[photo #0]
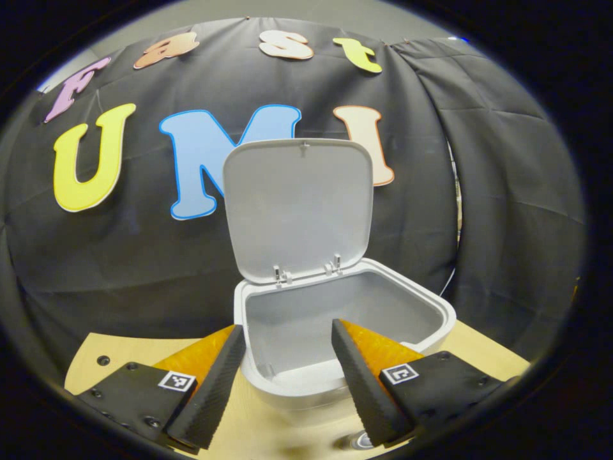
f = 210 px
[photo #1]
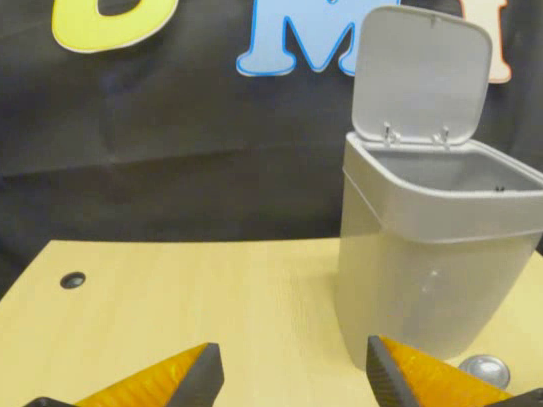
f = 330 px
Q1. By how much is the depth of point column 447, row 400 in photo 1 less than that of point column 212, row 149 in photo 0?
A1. 381 mm

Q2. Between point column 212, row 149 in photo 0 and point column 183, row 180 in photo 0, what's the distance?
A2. ~121 mm

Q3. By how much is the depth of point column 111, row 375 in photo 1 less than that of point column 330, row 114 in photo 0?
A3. 185 mm

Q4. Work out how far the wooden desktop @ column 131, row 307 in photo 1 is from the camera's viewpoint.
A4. ~506 mm

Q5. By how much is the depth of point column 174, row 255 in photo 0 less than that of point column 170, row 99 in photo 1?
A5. 166 mm

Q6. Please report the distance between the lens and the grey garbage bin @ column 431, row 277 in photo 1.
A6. ~275 mm

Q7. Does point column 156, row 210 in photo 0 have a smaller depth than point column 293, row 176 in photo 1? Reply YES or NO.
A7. YES

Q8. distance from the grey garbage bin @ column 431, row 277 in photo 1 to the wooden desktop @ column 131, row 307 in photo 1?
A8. ~484 mm

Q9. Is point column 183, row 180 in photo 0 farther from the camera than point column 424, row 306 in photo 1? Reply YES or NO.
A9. YES

